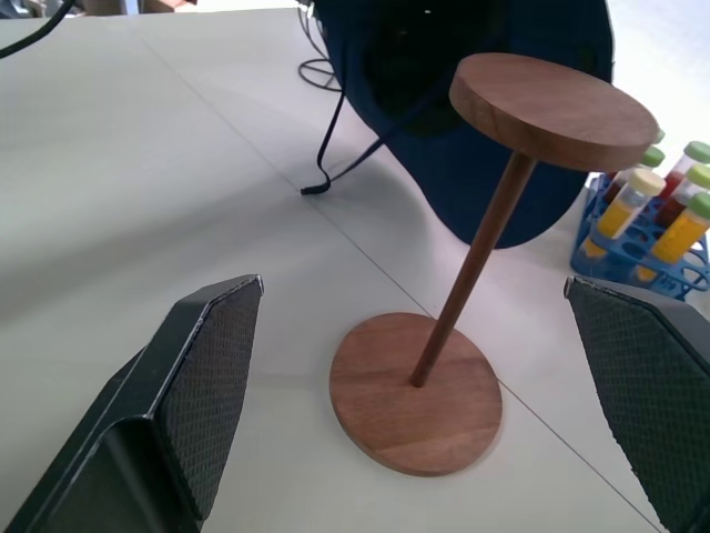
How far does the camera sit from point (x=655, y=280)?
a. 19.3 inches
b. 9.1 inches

a.

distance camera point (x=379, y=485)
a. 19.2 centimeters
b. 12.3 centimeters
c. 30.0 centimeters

c.

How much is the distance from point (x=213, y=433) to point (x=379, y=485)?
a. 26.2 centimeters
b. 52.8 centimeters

a.

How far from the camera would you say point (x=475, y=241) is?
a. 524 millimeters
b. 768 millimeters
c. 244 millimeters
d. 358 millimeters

c.

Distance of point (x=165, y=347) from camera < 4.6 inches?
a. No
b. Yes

b.

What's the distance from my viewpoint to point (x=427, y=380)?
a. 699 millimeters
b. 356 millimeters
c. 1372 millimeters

b.

